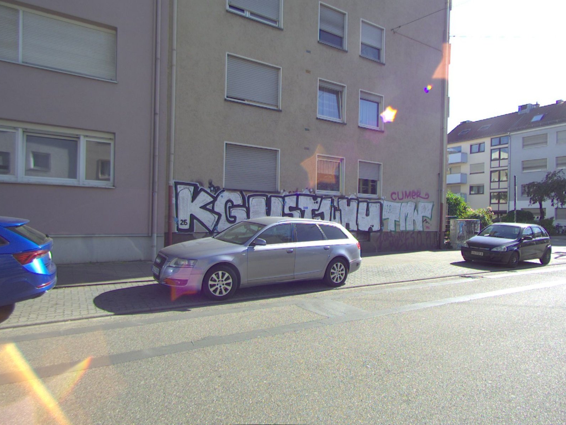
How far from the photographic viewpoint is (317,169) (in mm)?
13381

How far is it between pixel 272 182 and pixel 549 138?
43.7m

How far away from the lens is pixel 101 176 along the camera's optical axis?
938cm

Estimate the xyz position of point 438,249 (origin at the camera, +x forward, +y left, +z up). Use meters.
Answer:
(15.58, -6.84, -1.57)

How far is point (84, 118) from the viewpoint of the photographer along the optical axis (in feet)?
29.3

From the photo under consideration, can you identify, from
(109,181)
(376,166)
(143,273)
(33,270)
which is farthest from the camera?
(376,166)

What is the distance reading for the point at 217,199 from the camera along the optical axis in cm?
1099

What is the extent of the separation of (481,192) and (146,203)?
49.2 metres

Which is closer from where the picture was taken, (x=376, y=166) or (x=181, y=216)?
(x=181, y=216)

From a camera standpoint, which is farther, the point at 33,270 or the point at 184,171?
the point at 184,171

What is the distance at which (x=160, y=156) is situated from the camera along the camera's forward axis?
9955 mm

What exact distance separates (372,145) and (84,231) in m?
11.1

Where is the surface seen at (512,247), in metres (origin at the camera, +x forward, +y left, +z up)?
(12.10, -7.76, -1.12)

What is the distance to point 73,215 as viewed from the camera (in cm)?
881

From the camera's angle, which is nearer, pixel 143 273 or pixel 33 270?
pixel 33 270

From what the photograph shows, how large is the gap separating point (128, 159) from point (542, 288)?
34.6 ft

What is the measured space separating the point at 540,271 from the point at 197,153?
1067cm

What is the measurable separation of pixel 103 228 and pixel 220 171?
12.4 ft

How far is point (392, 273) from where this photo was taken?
373 inches

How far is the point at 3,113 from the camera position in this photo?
7.99 m

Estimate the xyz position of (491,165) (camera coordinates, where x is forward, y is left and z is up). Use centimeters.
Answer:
(4723, -2755, 598)

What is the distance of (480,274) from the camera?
390 inches

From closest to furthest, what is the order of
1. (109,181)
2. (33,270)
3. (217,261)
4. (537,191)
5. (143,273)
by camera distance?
(33,270)
(217,261)
(143,273)
(109,181)
(537,191)
